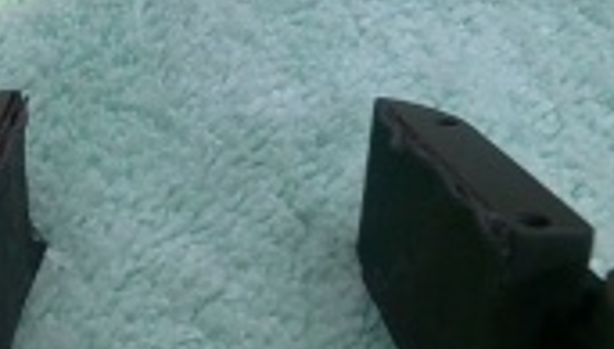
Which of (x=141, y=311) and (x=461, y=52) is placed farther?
(x=461, y=52)

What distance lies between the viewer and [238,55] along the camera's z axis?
114 mm

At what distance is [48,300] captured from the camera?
8.9 centimetres

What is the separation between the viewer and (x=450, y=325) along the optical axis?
8.2 cm

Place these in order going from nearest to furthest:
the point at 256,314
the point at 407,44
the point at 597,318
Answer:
the point at 597,318 → the point at 256,314 → the point at 407,44

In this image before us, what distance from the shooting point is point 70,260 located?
9.2 centimetres

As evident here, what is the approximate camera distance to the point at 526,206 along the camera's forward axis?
0.255 feet

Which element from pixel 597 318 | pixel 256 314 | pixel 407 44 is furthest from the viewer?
pixel 407 44

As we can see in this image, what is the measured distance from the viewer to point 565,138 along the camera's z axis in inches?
4.94

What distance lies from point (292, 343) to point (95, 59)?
4.7 centimetres

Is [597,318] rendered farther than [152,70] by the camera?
No

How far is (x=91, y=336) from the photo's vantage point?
0.088m

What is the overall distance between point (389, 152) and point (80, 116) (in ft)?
0.132

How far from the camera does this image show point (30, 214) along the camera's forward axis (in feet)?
0.306

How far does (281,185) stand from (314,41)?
0.089 ft

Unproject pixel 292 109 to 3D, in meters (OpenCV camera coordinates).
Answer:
(-0.002, -0.009, 0.112)

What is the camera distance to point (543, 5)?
14.2 cm

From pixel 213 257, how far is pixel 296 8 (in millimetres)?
45

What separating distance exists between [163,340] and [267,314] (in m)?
0.013

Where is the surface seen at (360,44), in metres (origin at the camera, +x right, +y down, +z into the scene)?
(0.008, -0.020, 0.123)

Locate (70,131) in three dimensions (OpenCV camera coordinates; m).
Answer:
(-0.031, -0.006, 0.100)

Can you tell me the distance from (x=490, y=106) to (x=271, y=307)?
0.050m

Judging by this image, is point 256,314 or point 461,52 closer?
point 256,314
